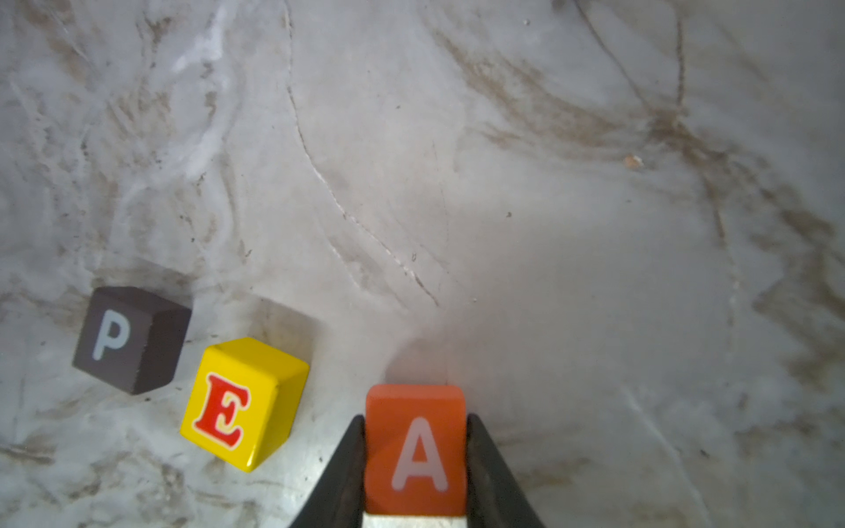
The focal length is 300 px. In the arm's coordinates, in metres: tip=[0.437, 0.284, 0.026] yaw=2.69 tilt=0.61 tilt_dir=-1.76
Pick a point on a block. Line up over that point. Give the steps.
Block: pixel (414, 452)
Going straight down, the gripper lands at: (418, 430)
Offset right in the image ≈ 0.002 m
Offset up in the image ≈ -0.001 m
Image right, in the arm's axes = (cos(yaw), sin(yaw)) = (cos(2.69), sin(2.69)) = (-0.900, 0.436)
Image up, in the arm's axes = (-sin(yaw), cos(yaw)) = (-0.436, -0.900)
Move = offset right × image right + offset up × image up = 0.002 × (-0.900, 0.436) + (-0.001) × (-0.436, -0.900) = (-0.001, 0.002) m
Target = tip + move = (0.437, 0.284) + (-0.001, 0.002) = (0.436, 0.286) m
Distance to move = √((-0.001)² + 0.002²) = 0.002 m
Lined up before moving (within 0.02 m)? 0.002 < 0.02, so yes
